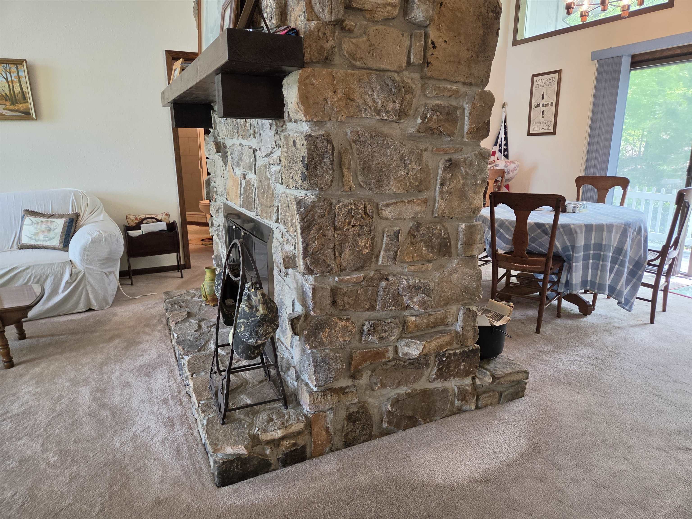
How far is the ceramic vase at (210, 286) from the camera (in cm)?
333.9
